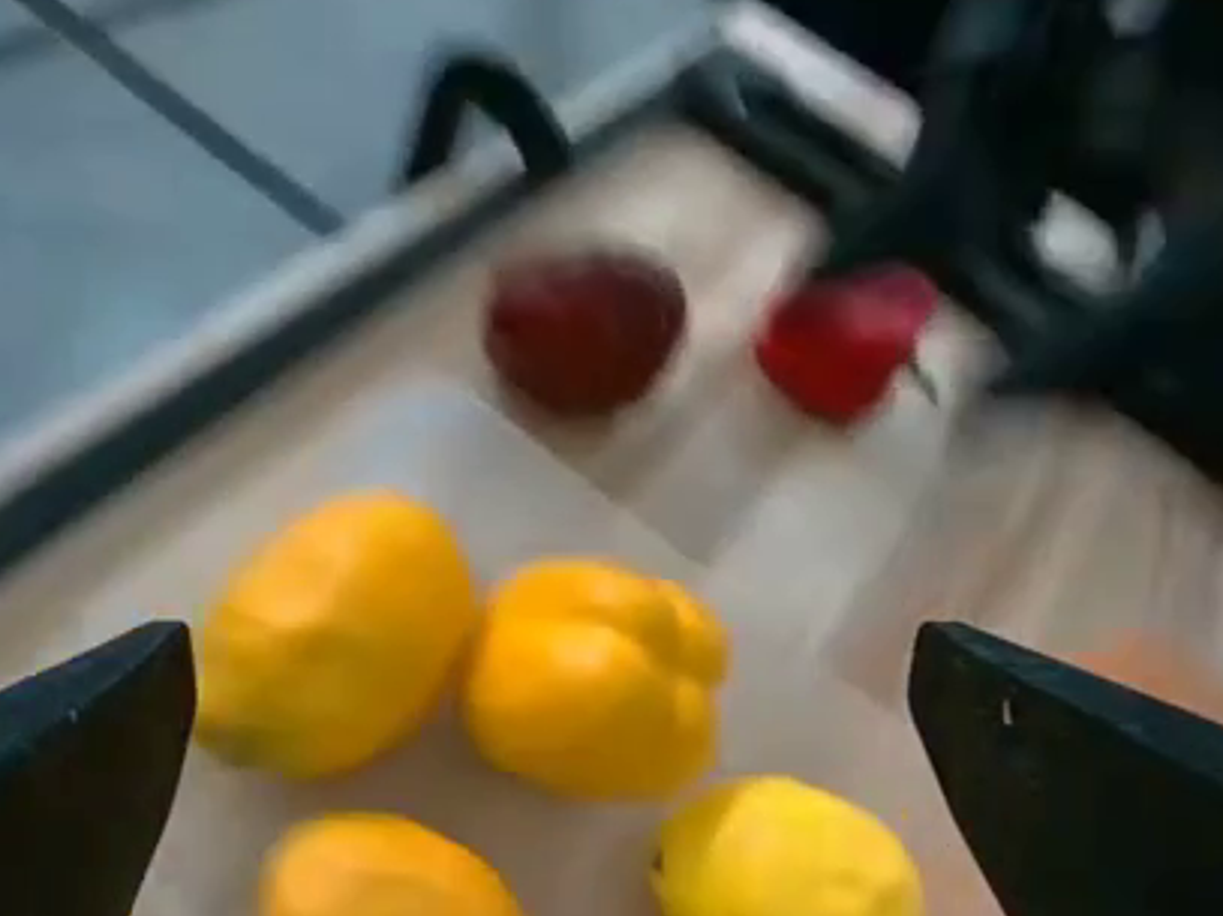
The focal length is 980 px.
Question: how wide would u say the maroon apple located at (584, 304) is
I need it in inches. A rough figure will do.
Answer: 3

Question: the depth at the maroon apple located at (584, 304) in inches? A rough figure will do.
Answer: 16

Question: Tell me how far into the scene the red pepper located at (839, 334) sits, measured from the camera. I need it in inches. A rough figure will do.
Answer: 18

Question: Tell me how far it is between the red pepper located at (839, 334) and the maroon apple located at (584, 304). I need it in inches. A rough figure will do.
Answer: 5

